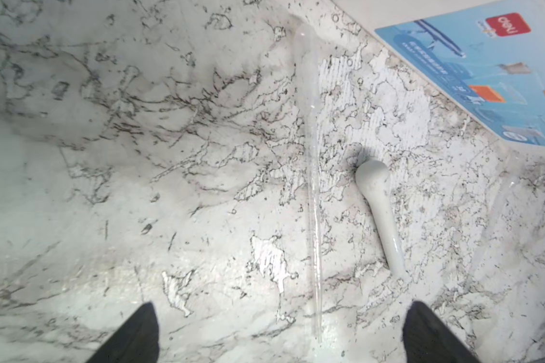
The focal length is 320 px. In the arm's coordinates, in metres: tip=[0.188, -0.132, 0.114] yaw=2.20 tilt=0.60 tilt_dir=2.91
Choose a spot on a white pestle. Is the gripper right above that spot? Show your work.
White pestle: at (382, 211)
Where the gripper would land: (190, 214)
Offset right in the image ≈ 0.140 m
Offset up in the image ≈ -0.014 m
Image right, in the arm's axes = (cos(yaw), sin(yaw)) = (cos(2.20), sin(2.20)) = (-0.589, 0.808)
Image up, in the arm's axes = (-sin(yaw), cos(yaw)) = (-0.808, -0.589)
Move = offset right × image right + offset up × image up = 0.140 × (-0.589, 0.808) + (-0.014) × (-0.808, -0.589) = (-0.071, 0.121) m
Target = tip + move = (0.188, -0.132) + (-0.071, 0.121) = (0.117, -0.011) m
Distance to move = √((-0.071)² + 0.121²) = 0.140 m
Lined up (within 0.02 m)? 0.140 ≥ 0.02, so no
